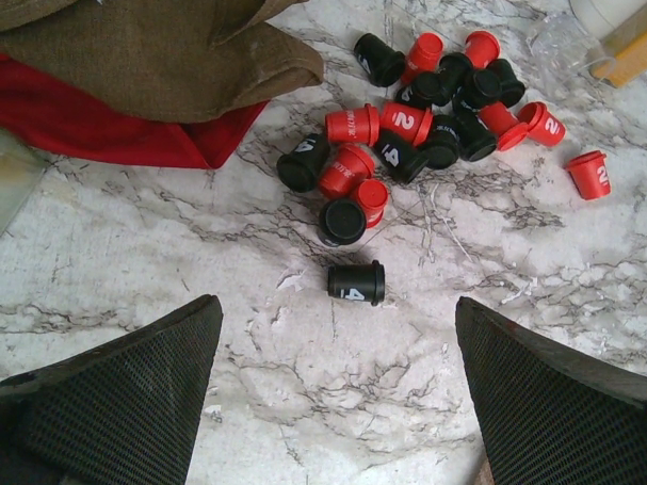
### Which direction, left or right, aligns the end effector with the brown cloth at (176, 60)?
Left

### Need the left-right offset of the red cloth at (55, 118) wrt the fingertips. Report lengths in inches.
Left 7.6 inches

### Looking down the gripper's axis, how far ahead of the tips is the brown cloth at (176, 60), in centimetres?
Approximately 23.2 centimetres

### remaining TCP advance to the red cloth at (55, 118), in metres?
Approximately 0.176 metres

